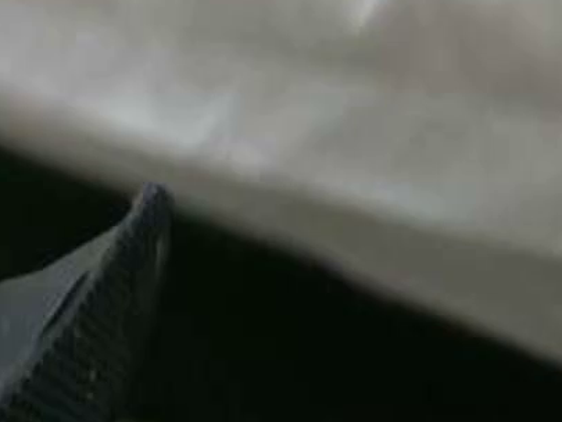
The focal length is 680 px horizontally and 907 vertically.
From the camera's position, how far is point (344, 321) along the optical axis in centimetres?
32.7

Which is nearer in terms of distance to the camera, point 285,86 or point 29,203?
point 285,86

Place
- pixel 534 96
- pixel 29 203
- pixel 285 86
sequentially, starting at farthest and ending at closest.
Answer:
pixel 29 203 > pixel 285 86 > pixel 534 96

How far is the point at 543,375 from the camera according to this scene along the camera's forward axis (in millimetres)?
279

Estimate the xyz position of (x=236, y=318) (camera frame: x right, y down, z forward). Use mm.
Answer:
(-22, 43, 366)

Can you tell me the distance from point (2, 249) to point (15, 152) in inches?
2.93

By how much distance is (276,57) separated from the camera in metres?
0.28

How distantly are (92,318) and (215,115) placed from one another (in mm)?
208

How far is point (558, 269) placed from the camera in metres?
0.23

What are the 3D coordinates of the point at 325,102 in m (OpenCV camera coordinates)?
(0.019, -0.033, 0.273)

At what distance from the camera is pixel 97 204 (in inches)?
15.86

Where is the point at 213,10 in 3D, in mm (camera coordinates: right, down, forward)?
(-27, -63, 297)

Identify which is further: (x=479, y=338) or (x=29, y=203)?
(x=29, y=203)

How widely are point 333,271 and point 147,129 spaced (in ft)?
0.32

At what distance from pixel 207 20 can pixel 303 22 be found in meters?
0.05

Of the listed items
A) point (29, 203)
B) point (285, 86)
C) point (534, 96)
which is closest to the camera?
point (534, 96)

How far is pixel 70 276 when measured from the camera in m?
0.10

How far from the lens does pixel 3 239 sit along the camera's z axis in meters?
0.48

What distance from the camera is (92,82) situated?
34.0 cm

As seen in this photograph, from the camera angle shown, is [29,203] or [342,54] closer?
[342,54]

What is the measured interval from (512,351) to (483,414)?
0.102 ft

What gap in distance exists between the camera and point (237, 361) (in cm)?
37.6
